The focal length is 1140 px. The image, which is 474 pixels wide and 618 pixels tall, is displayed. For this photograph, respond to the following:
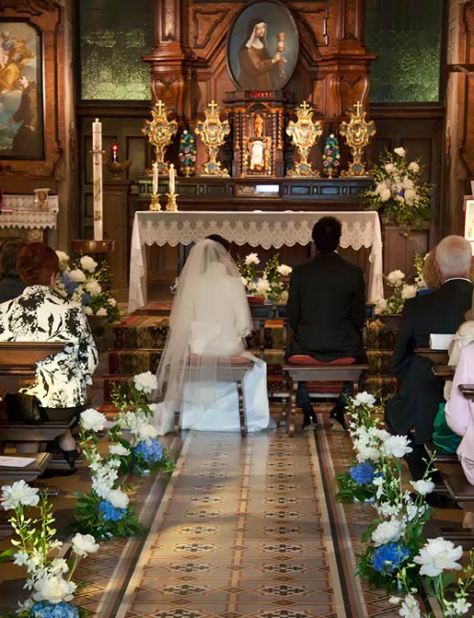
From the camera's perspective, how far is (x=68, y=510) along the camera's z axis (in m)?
6.58

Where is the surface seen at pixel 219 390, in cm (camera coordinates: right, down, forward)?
(-14, 64, 888)

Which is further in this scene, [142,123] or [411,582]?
[142,123]

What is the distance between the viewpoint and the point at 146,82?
17.6 m

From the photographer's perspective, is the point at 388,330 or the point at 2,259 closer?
the point at 2,259

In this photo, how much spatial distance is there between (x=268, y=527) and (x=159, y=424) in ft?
8.43

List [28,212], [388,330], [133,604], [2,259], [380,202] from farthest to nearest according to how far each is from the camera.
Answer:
[28,212]
[380,202]
[388,330]
[2,259]
[133,604]

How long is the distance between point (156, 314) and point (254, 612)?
294 inches

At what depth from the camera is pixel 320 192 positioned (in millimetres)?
15347

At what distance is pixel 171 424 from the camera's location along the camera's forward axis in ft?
28.9

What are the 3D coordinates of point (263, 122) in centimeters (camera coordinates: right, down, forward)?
(37, -254, 1556)

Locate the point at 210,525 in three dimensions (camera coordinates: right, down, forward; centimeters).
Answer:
(-15, 121, 633)

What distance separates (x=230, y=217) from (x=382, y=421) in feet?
14.3

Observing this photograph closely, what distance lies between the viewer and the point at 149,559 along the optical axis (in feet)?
18.8

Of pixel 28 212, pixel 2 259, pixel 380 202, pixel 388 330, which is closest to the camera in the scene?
pixel 2 259

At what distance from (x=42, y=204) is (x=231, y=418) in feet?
25.8

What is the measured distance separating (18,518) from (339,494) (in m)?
2.63

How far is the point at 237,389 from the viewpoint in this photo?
28.8ft

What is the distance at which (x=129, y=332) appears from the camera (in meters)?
11.0

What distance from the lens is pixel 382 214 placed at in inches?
610

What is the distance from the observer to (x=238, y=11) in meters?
15.9

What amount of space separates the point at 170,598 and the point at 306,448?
10.7 feet

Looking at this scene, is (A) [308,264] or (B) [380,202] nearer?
(A) [308,264]
